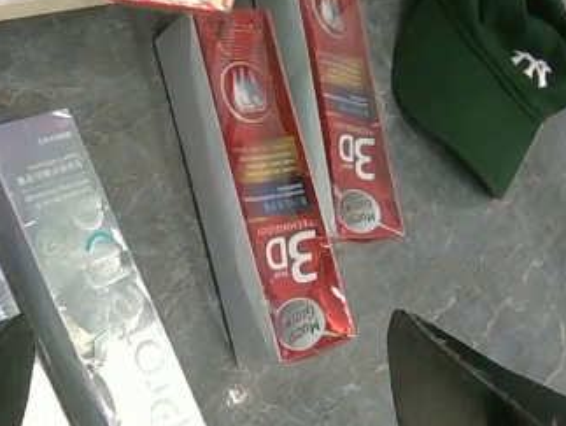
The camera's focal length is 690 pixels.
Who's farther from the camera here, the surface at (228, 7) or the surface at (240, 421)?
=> surface at (240, 421)
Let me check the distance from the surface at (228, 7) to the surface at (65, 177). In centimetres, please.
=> 10.2
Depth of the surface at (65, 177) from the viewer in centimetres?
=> 30.0
